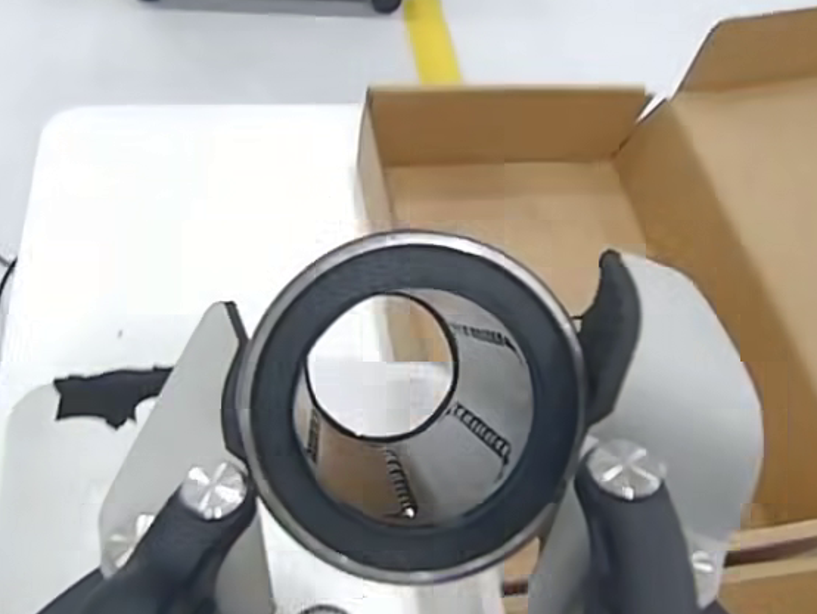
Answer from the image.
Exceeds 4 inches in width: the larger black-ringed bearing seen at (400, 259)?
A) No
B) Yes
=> A
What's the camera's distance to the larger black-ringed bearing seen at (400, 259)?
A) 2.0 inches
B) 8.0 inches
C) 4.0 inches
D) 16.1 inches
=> C
